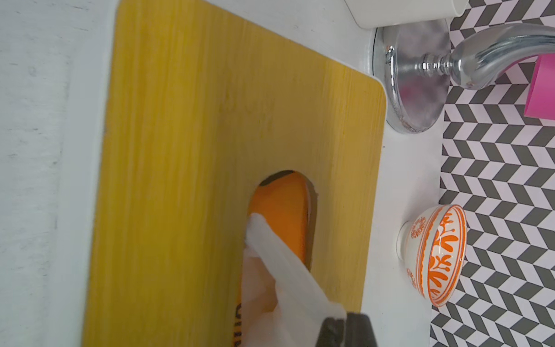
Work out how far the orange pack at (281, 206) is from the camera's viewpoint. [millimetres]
132
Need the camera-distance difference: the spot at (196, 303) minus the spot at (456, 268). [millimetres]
-262
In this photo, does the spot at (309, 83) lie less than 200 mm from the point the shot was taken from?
Yes.
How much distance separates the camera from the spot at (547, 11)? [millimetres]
309
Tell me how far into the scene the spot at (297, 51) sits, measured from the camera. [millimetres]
123
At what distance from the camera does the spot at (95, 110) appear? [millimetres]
88
